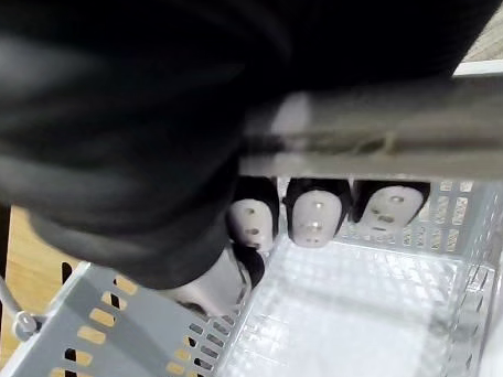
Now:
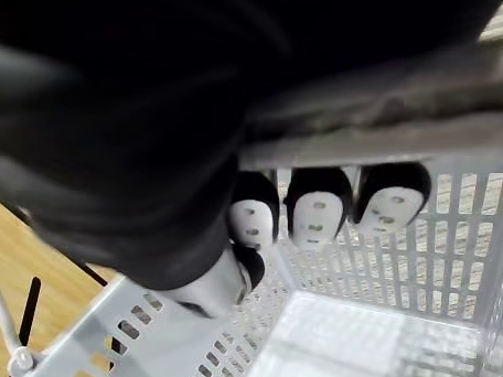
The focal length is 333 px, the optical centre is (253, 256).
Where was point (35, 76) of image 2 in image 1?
on the gripper
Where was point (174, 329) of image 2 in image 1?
hidden
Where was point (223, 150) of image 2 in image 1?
on the gripper
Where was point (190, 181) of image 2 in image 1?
on the gripper
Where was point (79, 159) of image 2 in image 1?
on the gripper
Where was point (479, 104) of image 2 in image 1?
on the gripper
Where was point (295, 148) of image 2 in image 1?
on the gripper
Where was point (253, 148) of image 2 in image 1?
on the gripper
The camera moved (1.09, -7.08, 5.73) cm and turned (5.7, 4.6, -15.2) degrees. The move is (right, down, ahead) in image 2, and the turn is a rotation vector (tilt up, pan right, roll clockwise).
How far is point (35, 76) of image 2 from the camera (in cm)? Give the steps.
Match in image 1: it moves with the camera, so can't triangulate
Depth by eye ≈ 4.3 cm
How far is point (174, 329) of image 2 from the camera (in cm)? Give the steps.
Match in image 1: hidden, so can't triangulate
Depth by eye ≈ 26.8 cm
